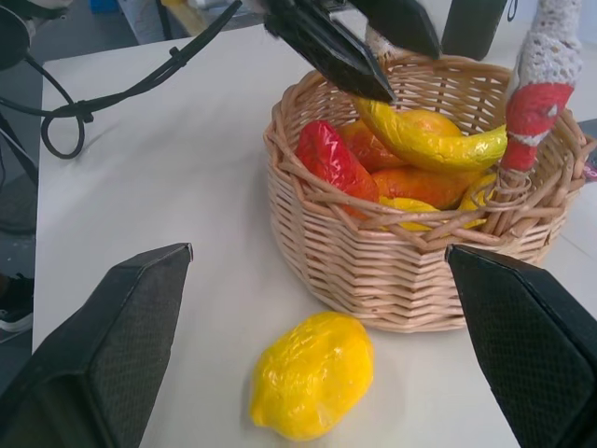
From this photo, how wide is the lemon at <313, 373>? Give it in inches.
Approx. 1.9 inches.
How far away from the viewer does the lemon at <313, 373> sit? Give it in inches.
Approx. 6.9 inches.
wondering how long the lemon at <313, 373> is
Give it in inches.
Approx. 2.8 inches.
